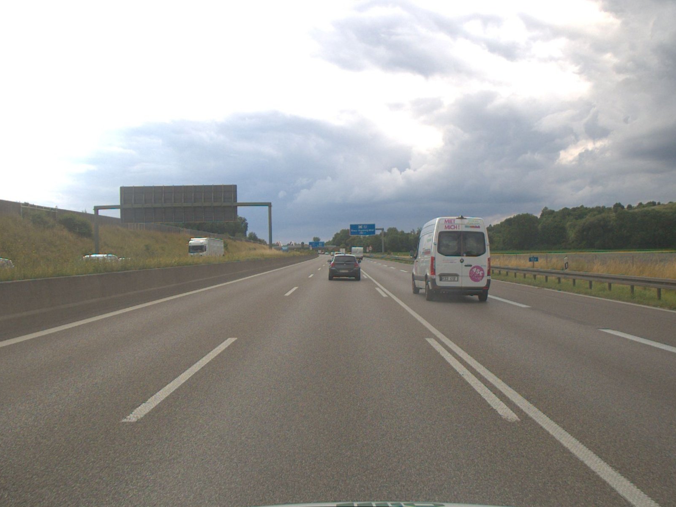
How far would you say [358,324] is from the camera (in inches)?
574

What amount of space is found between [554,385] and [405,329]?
6009 mm

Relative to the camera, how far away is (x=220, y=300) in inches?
847

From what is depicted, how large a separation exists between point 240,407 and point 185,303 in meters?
14.0

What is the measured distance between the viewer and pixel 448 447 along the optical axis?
5.44m

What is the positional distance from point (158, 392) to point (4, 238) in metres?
69.2

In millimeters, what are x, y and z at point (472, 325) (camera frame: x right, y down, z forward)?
(2897, 1470, 14650)

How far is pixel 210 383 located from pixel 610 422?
4.38 m

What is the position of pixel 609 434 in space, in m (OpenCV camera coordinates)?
(2.30, 1.46, 5.74)

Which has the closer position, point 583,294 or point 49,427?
point 49,427

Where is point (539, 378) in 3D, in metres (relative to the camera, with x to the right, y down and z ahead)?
(2.46, 1.46, 8.27)

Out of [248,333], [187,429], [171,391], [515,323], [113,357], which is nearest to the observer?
[187,429]

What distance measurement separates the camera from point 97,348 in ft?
35.9

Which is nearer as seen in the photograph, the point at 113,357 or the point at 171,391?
the point at 171,391

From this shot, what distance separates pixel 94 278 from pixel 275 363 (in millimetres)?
9872

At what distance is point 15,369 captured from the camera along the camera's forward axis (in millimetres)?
8972

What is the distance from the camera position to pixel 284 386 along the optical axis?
7.78m

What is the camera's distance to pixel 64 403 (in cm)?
695

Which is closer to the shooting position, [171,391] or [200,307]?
[171,391]

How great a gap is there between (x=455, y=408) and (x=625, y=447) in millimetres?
1711

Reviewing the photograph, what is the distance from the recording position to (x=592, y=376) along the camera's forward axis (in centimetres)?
853

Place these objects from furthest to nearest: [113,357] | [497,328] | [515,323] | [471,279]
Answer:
1. [471,279]
2. [515,323]
3. [497,328]
4. [113,357]

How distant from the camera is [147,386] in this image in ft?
25.9
